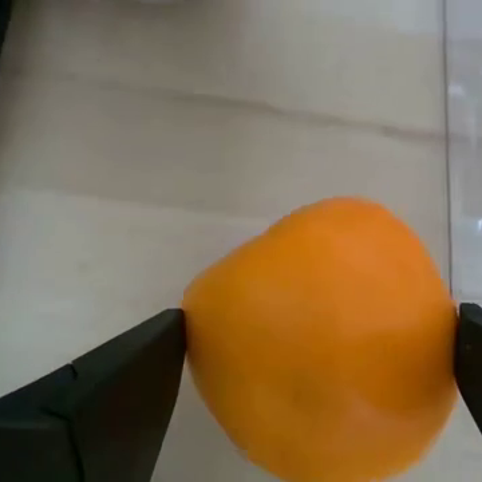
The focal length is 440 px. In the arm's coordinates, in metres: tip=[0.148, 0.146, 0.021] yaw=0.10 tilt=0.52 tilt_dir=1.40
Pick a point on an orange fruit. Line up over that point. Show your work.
Orange fruit: at (324, 334)
Where the gripper would land: (312, 321)
Gap right in the image: about -0.001 m
Gap up in the image: about -0.003 m
Image right, in the arm's axes = (cos(yaw), sin(yaw)) = (cos(0.10), sin(0.10)) = (0.995, 0.100)
Image up, in the arm's axes = (-sin(yaw), cos(yaw)) = (-0.100, 0.995)
Move = gap right * image right + gap up * image up = -0.001 * (0.995, 0.100) + (-0.003) * (-0.100, 0.995) = (-0.001, -0.003) m
Target = tip + move = (0.148, 0.146) + (-0.001, -0.003) = (0.147, 0.143) m
Length of the move = sqrt((-0.001)^2 + (-0.003)^2) = 0.003 m
Lined up to begin with (within 0.02 m)? 0.003 < 0.02, so yes
